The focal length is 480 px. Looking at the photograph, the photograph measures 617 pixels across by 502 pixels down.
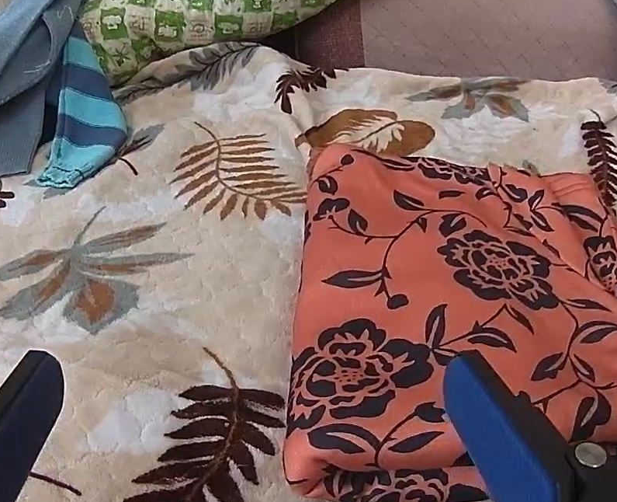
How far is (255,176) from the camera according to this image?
0.449m

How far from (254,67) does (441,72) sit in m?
0.279

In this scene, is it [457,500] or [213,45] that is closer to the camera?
[457,500]

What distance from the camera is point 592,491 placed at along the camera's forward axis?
0.063 m

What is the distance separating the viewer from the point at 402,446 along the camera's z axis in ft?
0.614

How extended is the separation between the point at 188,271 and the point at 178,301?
3.1 cm

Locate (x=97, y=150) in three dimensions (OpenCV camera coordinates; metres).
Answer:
(-0.235, -0.112, 0.486)

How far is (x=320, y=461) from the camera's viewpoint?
0.194 meters

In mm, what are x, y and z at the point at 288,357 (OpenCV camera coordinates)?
(-12, 67, 296)

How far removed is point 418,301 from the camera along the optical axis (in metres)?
0.257

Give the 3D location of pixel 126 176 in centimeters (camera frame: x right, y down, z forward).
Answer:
(-18.2, -7.4, 45.0)

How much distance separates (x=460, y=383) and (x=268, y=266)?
0.261 m

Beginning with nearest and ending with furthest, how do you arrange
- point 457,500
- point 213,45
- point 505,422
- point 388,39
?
point 505,422
point 457,500
point 213,45
point 388,39

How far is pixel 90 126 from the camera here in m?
0.514

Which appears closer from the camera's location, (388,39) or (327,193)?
(327,193)

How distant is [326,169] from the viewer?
37.6cm

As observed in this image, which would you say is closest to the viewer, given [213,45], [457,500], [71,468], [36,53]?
[457,500]

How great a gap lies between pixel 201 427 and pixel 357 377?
0.096 metres

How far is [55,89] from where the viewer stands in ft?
1.682

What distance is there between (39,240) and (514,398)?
410 mm

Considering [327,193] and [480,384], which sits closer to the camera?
[480,384]

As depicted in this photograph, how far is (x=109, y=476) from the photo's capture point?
22.3cm

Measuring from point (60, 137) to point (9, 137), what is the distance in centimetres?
7.6
